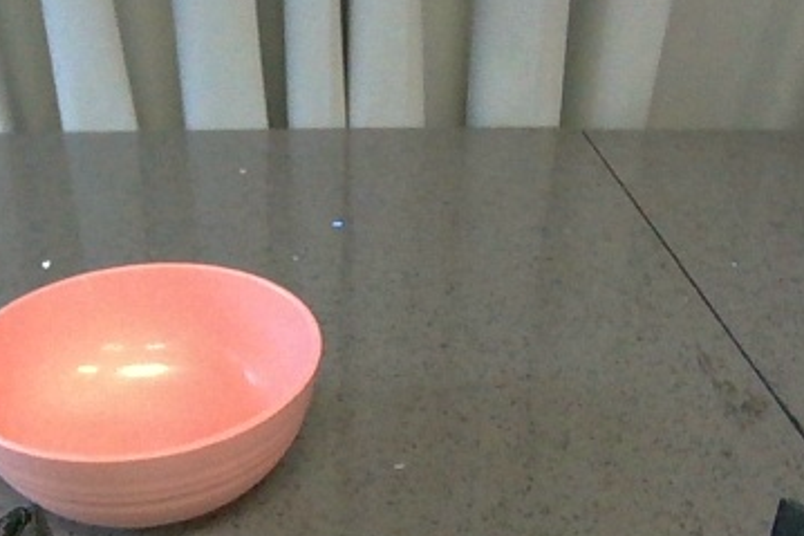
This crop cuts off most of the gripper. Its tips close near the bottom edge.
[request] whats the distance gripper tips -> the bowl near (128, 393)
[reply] 30.1 centimetres
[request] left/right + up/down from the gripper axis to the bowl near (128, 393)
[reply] 8.9 centimetres left, 15.1 centimetres down
